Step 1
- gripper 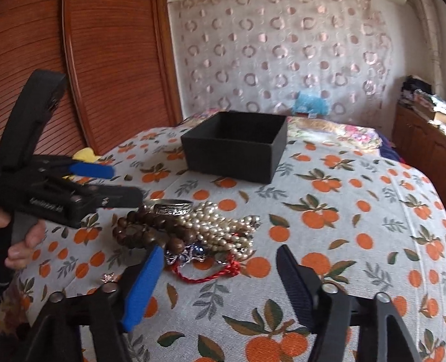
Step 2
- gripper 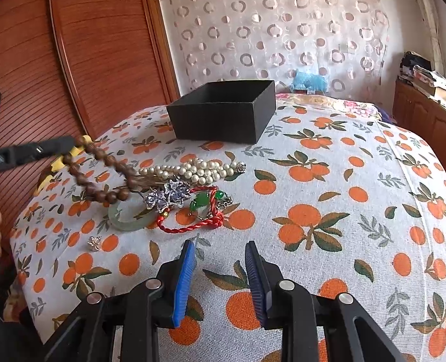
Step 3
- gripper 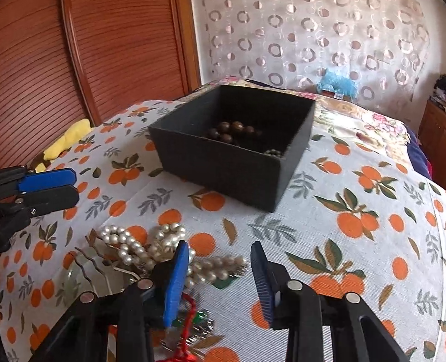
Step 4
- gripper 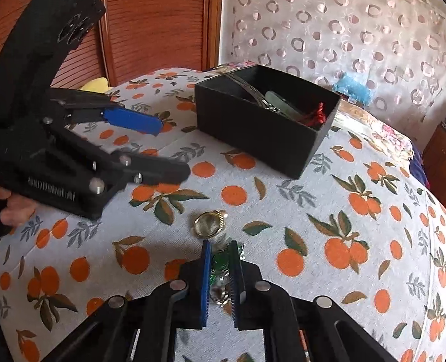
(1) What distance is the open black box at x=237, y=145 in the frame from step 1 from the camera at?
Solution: 9.4 in
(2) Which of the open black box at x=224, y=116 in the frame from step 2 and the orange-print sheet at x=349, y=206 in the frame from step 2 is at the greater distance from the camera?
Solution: The open black box
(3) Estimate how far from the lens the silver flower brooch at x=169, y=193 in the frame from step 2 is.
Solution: 7.0 in
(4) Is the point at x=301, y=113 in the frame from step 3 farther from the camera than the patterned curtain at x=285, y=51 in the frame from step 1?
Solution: No
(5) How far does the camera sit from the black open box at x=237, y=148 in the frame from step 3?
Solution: 5.2 in
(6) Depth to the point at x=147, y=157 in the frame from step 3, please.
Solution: 9.4 in
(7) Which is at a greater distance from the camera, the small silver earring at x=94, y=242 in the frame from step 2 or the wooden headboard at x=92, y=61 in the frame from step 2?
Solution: The wooden headboard
